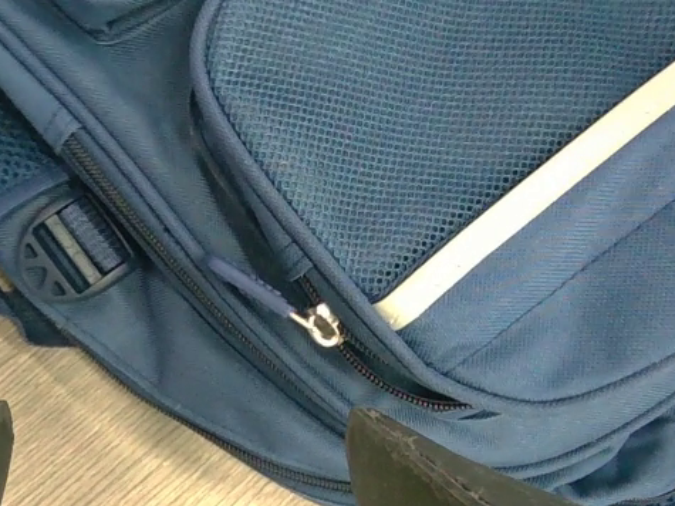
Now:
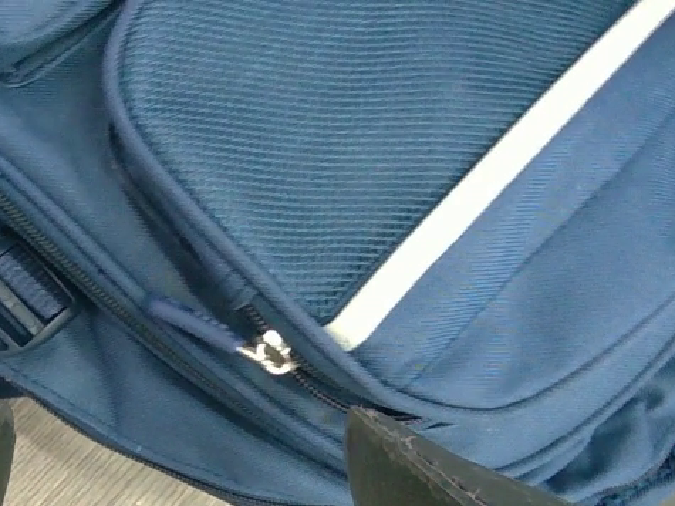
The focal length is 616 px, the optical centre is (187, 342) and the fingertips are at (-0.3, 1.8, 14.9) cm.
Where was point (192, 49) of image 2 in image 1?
[278, 27]
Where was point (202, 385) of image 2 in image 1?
[247, 352]
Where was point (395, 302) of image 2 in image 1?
[448, 287]
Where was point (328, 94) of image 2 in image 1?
[404, 83]
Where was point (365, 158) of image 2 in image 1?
[434, 147]
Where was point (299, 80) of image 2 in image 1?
[377, 66]
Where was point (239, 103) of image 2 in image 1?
[317, 82]
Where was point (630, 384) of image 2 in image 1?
[666, 399]
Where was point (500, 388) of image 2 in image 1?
[548, 383]
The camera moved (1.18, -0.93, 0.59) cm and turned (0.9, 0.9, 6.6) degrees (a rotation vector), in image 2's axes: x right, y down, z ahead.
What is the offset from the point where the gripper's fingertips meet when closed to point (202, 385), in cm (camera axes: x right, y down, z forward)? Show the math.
Match in image 1: (247, 352)
Lens distortion: small
With the camera's turn undone = (247, 352) rotated by (-0.9, -0.9, -6.6) degrees = (239, 355)
Disparity in x = 239 - 202 = 37 px
Pixels from centre = 239 - 187 = 52 px
Depth = (focal length × move right - pixels from centre × move ahead) / disparity = (616 × 1.18 - 52 × 0.59) / 37 = (726.88 - 30.68) / 37 = 696.2 / 37 = 18.8 cm
Right of the camera = (x - centre x) × depth / focal length = (202 - 187) × 18.8 / 616 = 0.5 cm
Down from the camera = (y - centre y) × depth / focal length = (385 - 342) × 18.8 / 616 = 1.3 cm
From the fingertips = (right, down, depth) - fingertips = (0.5, 1.3, 18.8) - (-0.3, 1.8, 14.9) = (0.8, -0.5, 3.9) cm
Between the fingers? no
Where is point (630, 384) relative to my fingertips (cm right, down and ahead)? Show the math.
Match in image 1: (666, 399)
Lens distortion: small
With the camera's turn undone = (666, 399) rotated by (-0.9, -0.9, -6.6) degrees = (655, 354)
Disparity in y = 354 - 384 = -30 px
Pixels from centre = 354 - 342 = 12 px
Depth = (focal length × move down - pixels from centre × move ahead) / disparity = (616 × (-0.93) - 12 × 0.59) / (-30) = (-572.88 - 7.08) / (-30) = -579.96 / (-30) = 19.3 cm
Right of the camera ≈ 14.1 cm
Down from the camera ≈ 1.3 cm
From the fingertips = (right, down, depth) - fingertips = (14.1, 1.3, 19.3) - (-0.3, 1.8, 14.9) = (14.4, -0.5, 4.4) cm
Between the fingers? no
